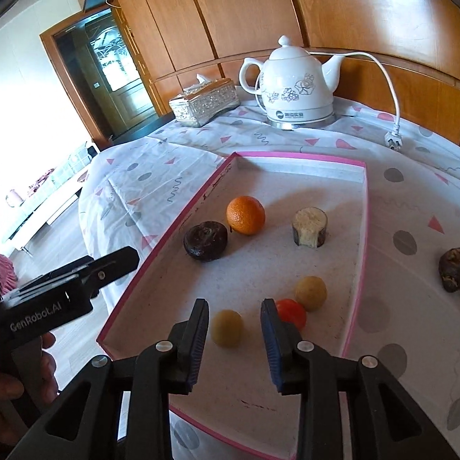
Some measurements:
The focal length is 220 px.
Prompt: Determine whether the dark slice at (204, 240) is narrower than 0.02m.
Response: no

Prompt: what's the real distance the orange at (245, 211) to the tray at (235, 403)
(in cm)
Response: I get 16.3cm.

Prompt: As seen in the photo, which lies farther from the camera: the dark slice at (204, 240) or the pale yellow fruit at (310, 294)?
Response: The farther one is the dark slice.

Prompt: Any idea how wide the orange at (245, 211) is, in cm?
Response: About 3.7cm across.

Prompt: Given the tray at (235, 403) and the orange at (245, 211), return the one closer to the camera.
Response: The closer one is the tray.

